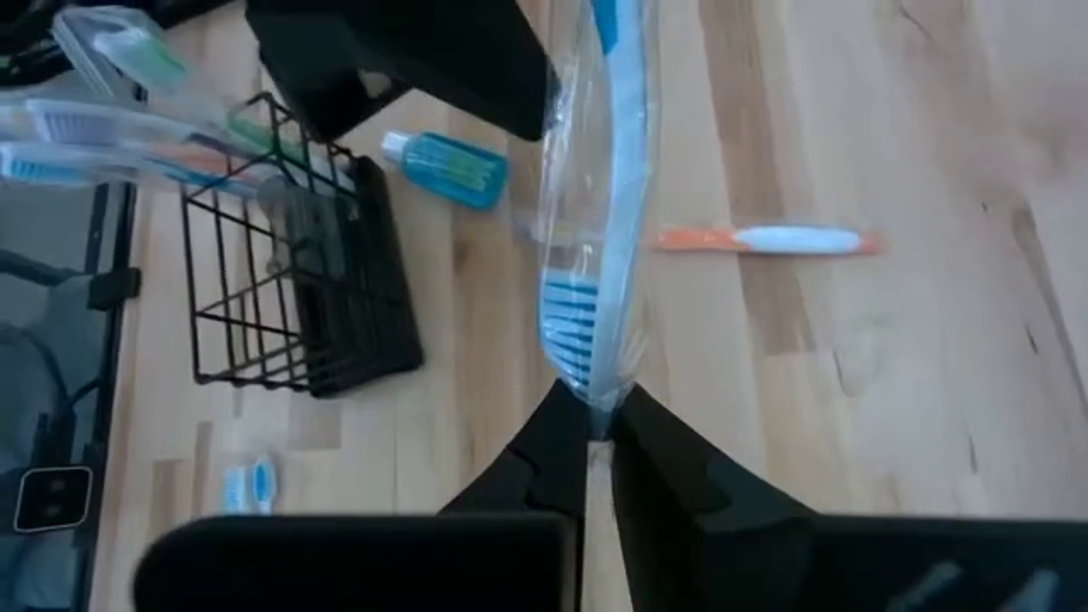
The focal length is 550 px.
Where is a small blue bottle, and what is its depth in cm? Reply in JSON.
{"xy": [454, 169], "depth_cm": 35.3}
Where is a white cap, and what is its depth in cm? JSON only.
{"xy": [395, 141], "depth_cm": 37.3}
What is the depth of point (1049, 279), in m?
0.248
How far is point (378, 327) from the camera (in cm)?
33.7
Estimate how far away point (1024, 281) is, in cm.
25.2
